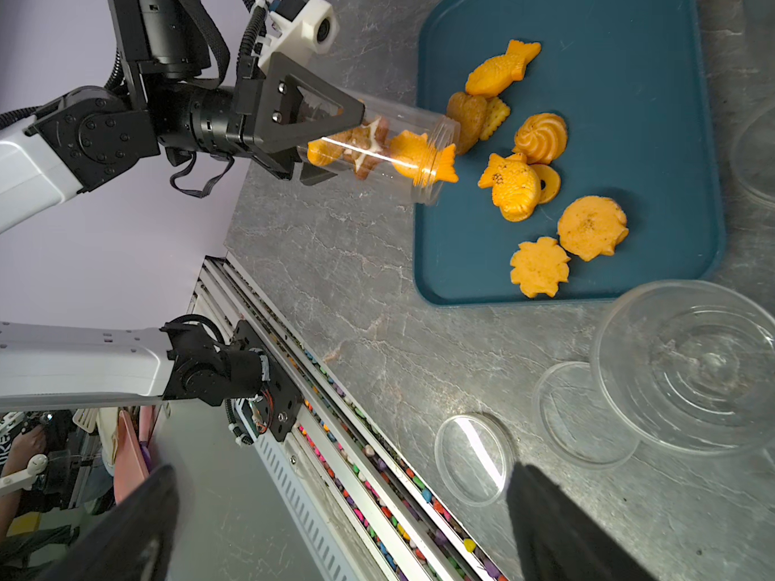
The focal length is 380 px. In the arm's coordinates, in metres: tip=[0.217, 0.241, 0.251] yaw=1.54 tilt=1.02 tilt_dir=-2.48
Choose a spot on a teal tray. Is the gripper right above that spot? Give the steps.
Teal tray: pixel (650, 30)
Going straight down, the gripper lands at: (602, 423)
Offset right in the image ≈ 0.065 m
Offset up in the image ≈ 0.251 m
Image right, in the arm's axes = (cos(yaw), sin(yaw)) = (cos(1.54), sin(1.54)) = (0.031, 1.000)
Image up, in the arm's axes = (-sin(yaw), cos(yaw)) = (-1.000, 0.031)
Move = offset right * image right + offset up * image up = 0.065 * (0.031, 1.000) + 0.251 * (-1.000, 0.031) = (-0.249, 0.073) m
Goal = tip + move = (0.217, 0.241) + (-0.249, 0.073) = (-0.032, 0.314) m
Distance to move = sqrt((-0.249)^2 + 0.073^2) = 0.259 m
Lined up (within 0.02 m)? 0.259 >= 0.02, so no
